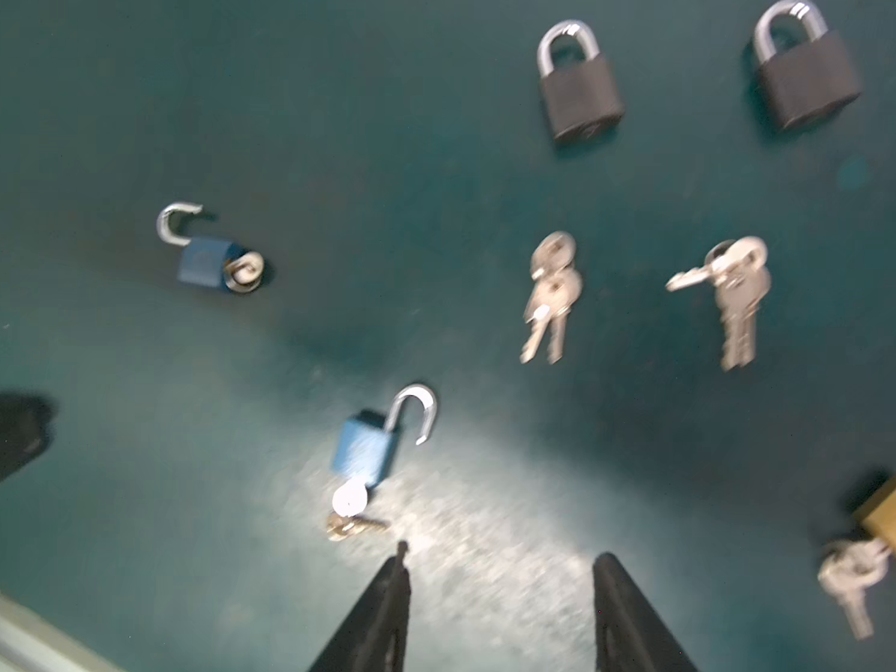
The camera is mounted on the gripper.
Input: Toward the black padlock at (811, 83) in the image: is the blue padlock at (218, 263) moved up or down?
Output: Up.
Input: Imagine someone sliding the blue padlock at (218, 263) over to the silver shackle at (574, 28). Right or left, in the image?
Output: Right.
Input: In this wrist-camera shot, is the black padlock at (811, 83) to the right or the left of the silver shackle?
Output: Right.
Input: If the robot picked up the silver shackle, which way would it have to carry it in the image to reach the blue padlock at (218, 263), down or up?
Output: Down.
